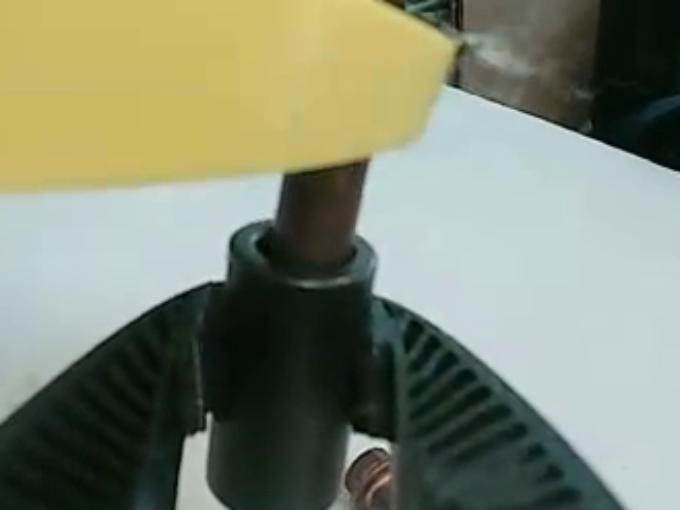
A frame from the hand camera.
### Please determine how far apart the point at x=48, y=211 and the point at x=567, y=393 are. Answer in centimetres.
22.3 centimeters.

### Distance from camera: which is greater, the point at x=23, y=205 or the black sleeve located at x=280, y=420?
The point at x=23, y=205.

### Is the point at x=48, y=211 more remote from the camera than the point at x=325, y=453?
Yes.

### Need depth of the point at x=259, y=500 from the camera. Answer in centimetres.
12.8 centimeters.

